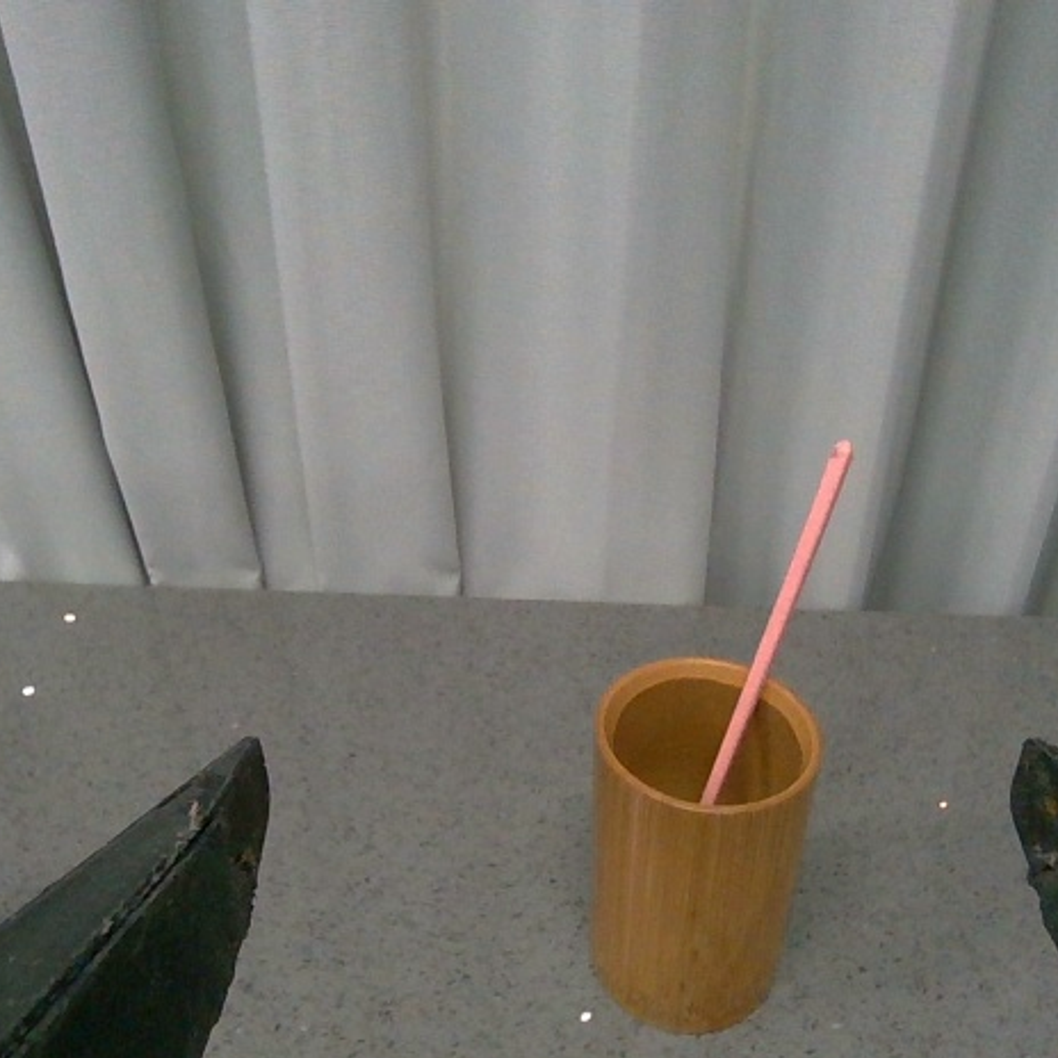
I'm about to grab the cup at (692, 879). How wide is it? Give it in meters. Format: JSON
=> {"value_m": 0.074}
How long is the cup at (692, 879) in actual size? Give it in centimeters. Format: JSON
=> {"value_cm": 14.8}
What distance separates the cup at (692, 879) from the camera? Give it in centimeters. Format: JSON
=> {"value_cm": 31.4}
